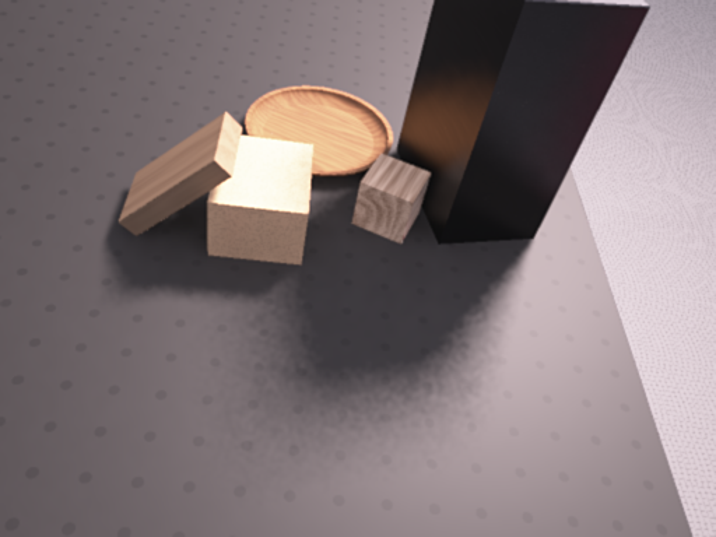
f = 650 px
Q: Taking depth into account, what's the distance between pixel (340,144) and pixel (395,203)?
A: 12 cm.
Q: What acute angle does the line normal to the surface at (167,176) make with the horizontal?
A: 46 deg.
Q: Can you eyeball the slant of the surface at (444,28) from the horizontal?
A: 90 deg.
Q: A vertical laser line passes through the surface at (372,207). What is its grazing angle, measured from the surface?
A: 0 deg.
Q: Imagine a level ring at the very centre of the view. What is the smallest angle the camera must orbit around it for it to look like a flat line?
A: 46 deg.
